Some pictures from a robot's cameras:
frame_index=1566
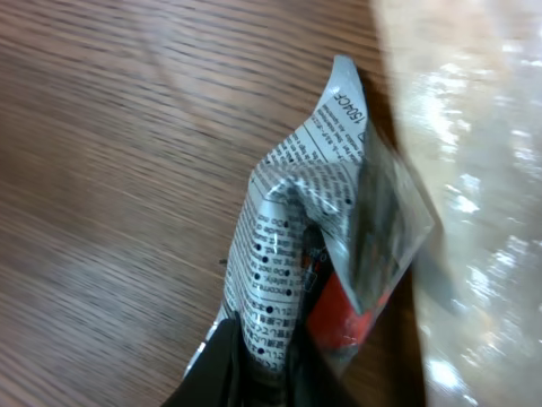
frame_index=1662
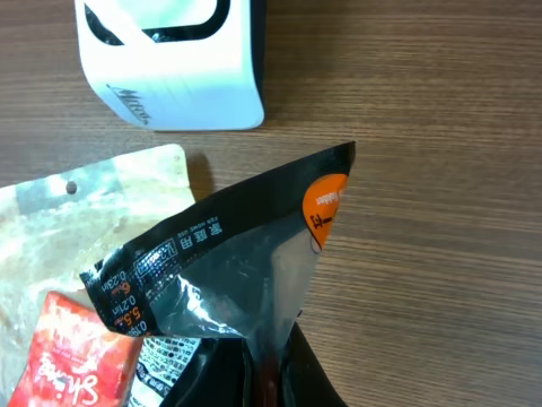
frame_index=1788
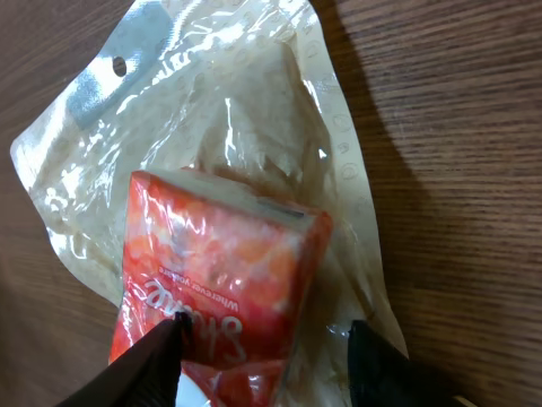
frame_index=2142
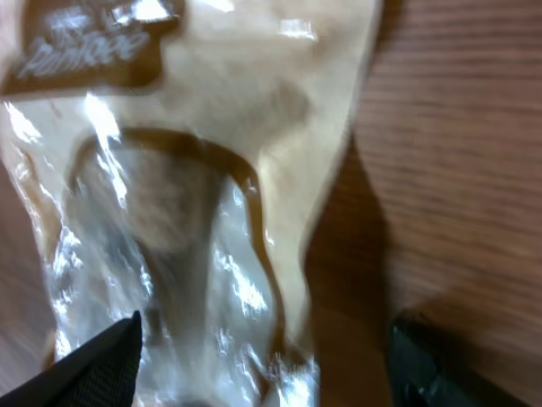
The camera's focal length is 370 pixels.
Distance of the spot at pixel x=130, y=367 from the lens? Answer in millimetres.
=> About 89 mm.
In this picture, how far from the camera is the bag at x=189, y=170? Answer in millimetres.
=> About 92 mm from the camera.
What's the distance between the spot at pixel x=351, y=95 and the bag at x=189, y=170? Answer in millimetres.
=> I'd say 43 mm.
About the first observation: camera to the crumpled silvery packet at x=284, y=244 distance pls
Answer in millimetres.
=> Depth: 76 mm.
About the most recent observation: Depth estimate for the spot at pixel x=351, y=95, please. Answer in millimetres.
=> I'd estimate 83 mm.
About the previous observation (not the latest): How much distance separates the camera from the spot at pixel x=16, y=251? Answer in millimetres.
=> About 286 mm from the camera.
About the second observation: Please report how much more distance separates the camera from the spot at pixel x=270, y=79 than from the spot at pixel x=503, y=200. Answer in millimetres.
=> Close to 31 mm.
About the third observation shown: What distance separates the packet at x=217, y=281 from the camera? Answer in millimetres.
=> 95 mm.
